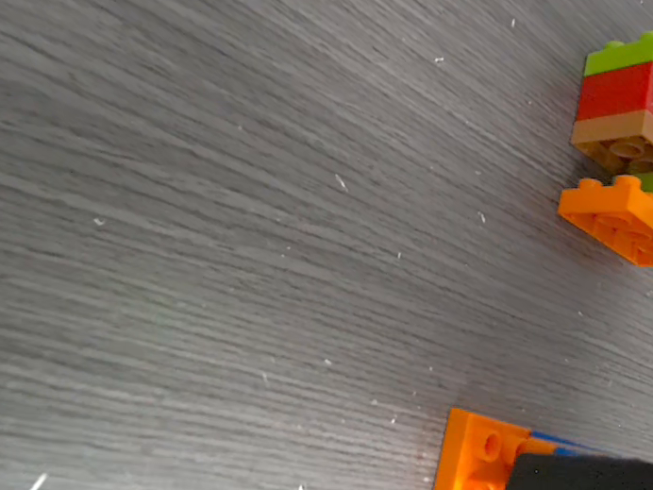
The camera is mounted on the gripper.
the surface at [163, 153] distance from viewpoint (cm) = 15.9
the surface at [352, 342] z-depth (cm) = 19.1
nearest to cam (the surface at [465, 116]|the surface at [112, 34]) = surface at [112, 34]
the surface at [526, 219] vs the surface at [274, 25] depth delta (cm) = 5.9
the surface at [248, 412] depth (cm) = 17.1
